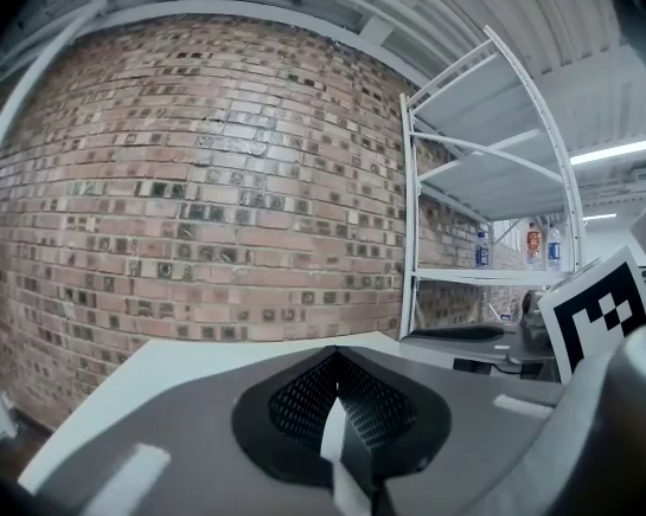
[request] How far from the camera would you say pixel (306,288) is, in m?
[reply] 0.594 m
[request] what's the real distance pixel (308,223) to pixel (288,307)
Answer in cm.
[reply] 28.9 cm
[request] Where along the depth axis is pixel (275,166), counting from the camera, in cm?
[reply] 57.1 cm
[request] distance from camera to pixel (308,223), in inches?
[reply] 23.8 in
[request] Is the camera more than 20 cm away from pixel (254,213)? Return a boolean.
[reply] true
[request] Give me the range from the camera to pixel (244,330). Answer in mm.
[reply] 518 mm
